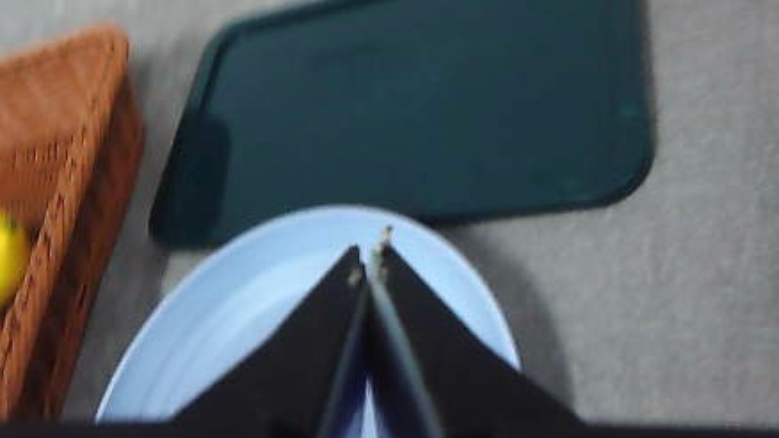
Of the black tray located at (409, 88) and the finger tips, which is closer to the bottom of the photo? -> the finger tips
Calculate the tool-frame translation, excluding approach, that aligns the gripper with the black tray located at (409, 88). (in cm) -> 2.0 right, 6.3 down
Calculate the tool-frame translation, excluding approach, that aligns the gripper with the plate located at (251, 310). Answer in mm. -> 56 left, 149 down
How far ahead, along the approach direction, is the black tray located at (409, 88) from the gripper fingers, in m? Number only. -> 0.277
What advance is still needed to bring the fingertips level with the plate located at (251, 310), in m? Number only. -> 0.210
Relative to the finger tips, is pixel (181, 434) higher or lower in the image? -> lower
